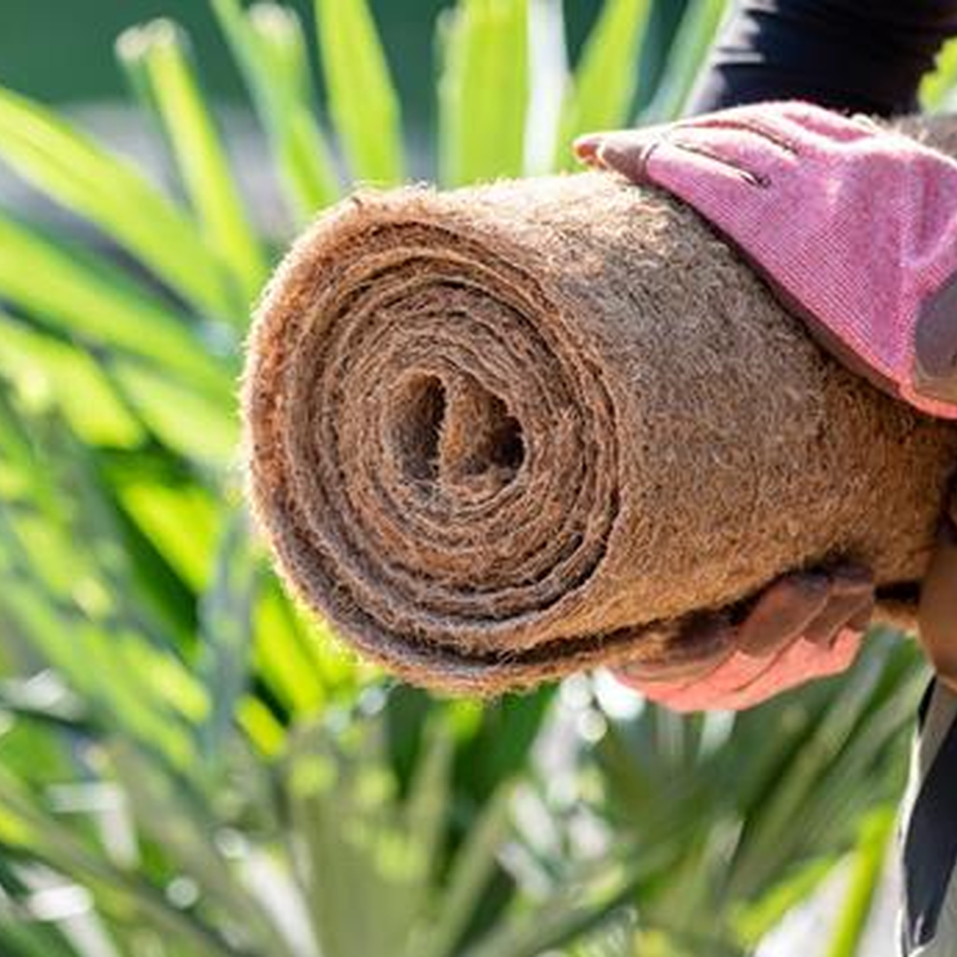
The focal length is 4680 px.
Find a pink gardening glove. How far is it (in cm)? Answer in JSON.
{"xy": [889, 264], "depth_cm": 168.2}
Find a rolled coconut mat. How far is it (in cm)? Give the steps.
Position in the image: (556, 431)
Endpoints: (245, 398), (950, 475)
Size in pixels = sqrt((950 - 245)^2 + (475 - 398)^2) = 709 px
Physical size: about 25.8 cm
Distance = focal length * physical size / size in pixels = 4680 * 25.8 / 709 = 170.3 cm
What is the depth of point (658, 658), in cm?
176.2
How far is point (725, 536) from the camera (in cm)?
168.8
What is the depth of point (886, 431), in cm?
174.9
